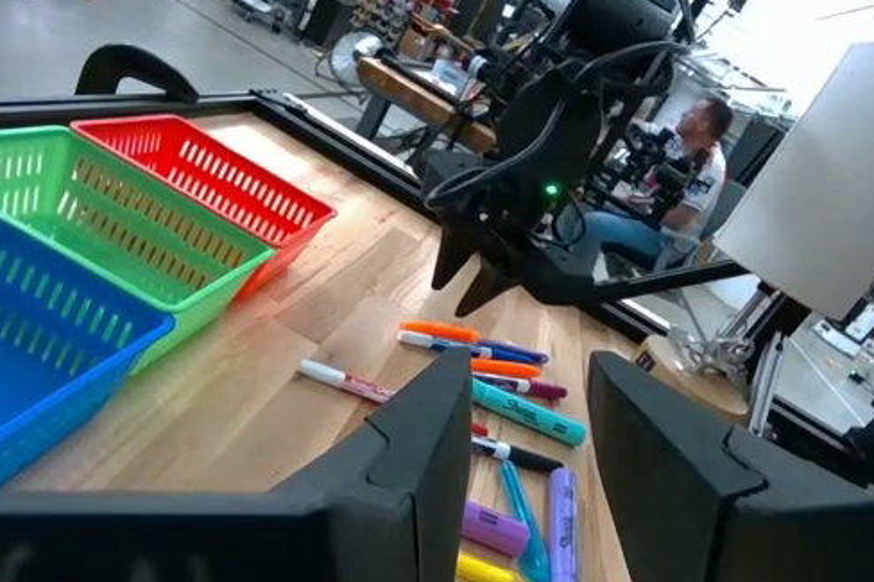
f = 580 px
[INFO] approach-axis distance from the jaw tips to the blue basket at x=31, y=333: 15cm
[INFO] approach-axis distance from the jaw tips to the blue marker at x=532, y=559: 16cm
[INFO] approach-axis distance from the jaw tips to the red basket at x=154, y=140: 36cm
[INFO] approach-axis distance from the jaw tips to the green basket at x=108, y=212: 26cm
[INFO] approach-axis distance from the jaw tips to the teal marker at x=496, y=400: 29cm
[INFO] the red basket at x=154, y=140 L/R of the fingertips: left
